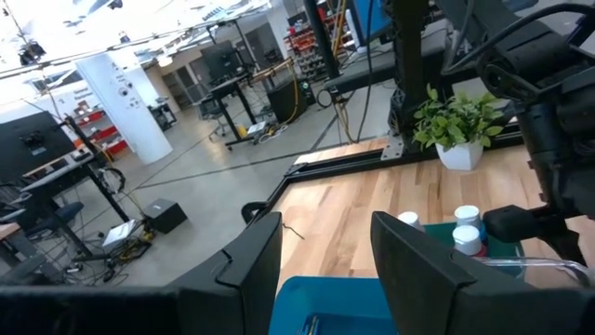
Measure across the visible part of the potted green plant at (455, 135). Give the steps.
Actual size: about 15.6 cm
Edge pixels: (452, 169), (461, 93)
Apparent size = sqrt((461 - 452)^2 + (169 - 93)^2) = 77 px
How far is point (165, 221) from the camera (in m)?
3.120
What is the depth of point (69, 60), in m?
4.530
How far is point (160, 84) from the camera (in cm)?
568.3
